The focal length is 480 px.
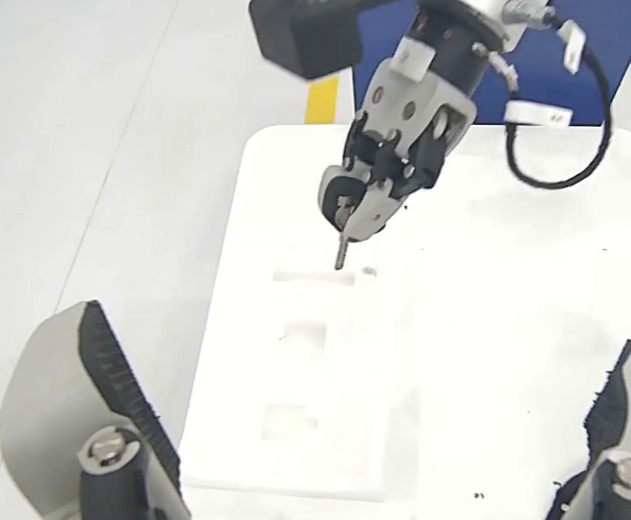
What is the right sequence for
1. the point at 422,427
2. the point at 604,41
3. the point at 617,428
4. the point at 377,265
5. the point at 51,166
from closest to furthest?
1. the point at 617,428
2. the point at 422,427
3. the point at 377,265
4. the point at 604,41
5. the point at 51,166

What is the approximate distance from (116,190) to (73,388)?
162.7 cm

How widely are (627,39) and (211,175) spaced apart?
1213mm

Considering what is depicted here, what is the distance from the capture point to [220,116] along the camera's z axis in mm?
1744

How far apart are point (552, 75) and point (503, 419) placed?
517 mm

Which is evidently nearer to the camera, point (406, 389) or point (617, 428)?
point (617, 428)

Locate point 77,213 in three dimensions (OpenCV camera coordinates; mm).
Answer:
(-723, -138, 1567)

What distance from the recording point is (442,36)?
0.289 m

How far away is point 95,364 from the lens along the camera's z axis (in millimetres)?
102

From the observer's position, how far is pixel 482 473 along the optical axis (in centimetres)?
44.0

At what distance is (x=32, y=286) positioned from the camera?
1.432 meters

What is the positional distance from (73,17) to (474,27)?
2.395 metres

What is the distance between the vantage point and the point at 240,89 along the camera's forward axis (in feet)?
5.945

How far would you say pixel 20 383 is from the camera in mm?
94

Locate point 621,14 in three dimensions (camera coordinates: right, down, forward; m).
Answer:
(0.399, -0.325, 0.610)

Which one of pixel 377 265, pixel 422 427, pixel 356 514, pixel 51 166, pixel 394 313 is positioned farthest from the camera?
pixel 51 166

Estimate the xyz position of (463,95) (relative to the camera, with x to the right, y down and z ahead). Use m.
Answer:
(0.089, -0.100, 0.294)

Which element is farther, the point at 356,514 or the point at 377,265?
the point at 377,265

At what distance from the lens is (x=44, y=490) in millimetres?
86

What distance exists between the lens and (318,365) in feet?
1.646

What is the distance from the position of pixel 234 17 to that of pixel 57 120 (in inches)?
31.44

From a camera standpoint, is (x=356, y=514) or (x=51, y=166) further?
(x=51, y=166)

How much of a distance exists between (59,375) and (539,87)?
0.782 metres
